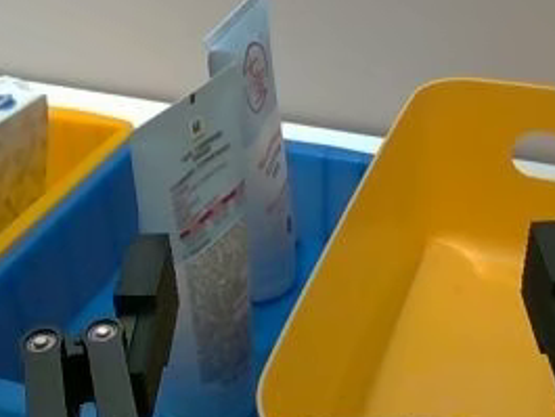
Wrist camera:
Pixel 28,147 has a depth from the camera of 52.2 cm.
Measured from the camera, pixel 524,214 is 51.4 cm away.
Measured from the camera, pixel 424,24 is 61.7 cm away.
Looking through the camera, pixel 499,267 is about 52.2 cm away.
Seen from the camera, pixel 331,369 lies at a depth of 37.4 cm.
